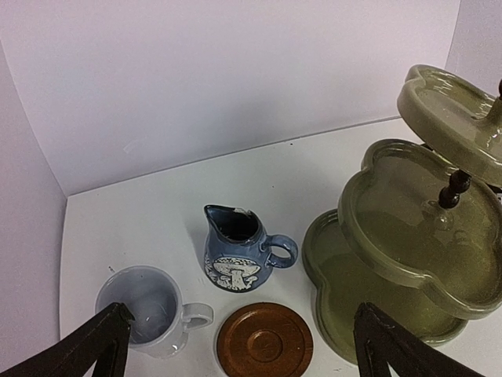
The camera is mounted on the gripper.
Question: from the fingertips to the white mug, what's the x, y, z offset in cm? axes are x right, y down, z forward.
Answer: (-10.0, 6.6, 17.0)

